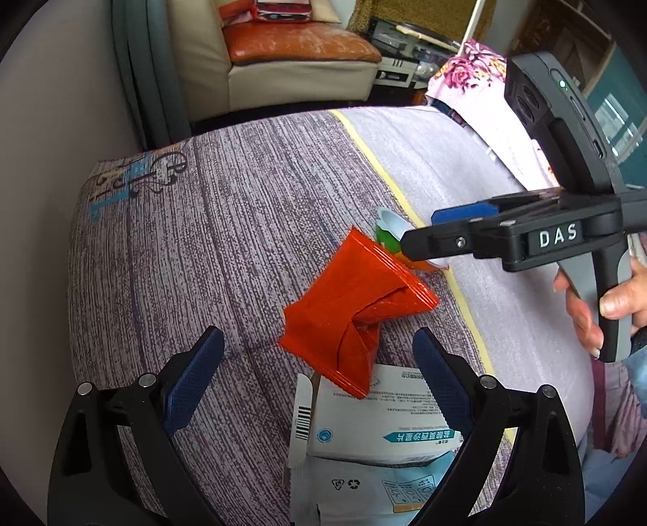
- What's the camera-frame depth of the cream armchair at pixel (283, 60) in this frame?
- ~65.8 centimetres
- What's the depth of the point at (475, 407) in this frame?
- ~5.8 centimetres
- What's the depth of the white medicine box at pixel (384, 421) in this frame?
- ~12.5 centimetres
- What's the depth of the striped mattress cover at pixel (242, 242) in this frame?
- ~18.3 centimetres
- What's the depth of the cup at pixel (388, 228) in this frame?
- ~16.7 centimetres
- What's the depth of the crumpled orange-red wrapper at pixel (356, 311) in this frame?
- ~12.6 centimetres
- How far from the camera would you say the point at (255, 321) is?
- ~15.9 centimetres
